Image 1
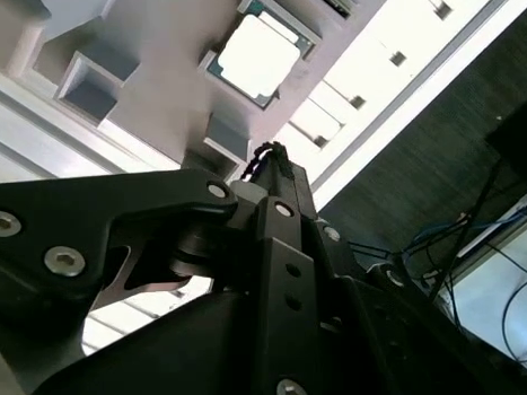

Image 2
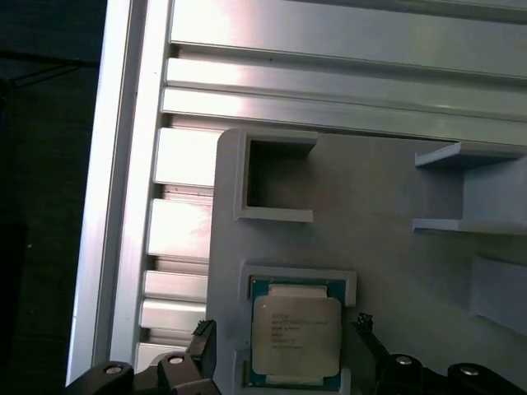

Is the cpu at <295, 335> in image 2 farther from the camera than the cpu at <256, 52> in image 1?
No.

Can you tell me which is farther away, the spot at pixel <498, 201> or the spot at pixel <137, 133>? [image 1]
The spot at pixel <498, 201>.

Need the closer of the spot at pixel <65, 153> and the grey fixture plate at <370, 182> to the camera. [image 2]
The grey fixture plate at <370, 182>.

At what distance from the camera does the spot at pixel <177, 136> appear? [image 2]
7.2 inches.

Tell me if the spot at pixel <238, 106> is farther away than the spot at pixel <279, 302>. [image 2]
Yes.

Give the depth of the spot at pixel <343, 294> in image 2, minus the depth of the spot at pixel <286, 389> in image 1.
3.7 inches.

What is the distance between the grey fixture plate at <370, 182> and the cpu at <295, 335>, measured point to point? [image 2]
3.5 inches.

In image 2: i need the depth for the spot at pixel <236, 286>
6.8 inches.

